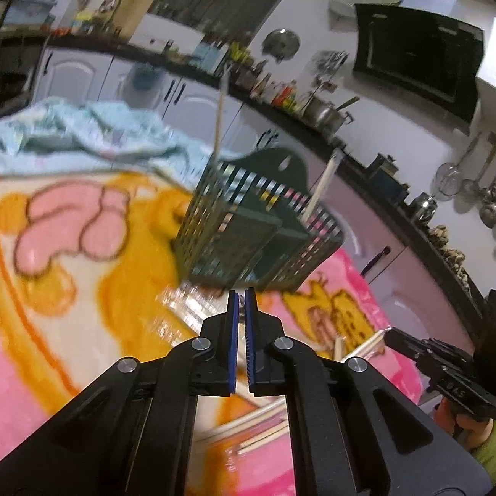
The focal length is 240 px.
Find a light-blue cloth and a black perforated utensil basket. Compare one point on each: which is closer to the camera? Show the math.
Light-blue cloth: pixel (52, 136), depth ≈ 24.8 cm
Black perforated utensil basket: pixel (243, 233), depth ≈ 21.2 cm
Compare the depths: 21.2 < 24.8
Answer: black perforated utensil basket
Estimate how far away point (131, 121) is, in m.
0.375
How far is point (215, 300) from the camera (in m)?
0.250
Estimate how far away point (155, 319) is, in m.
0.197
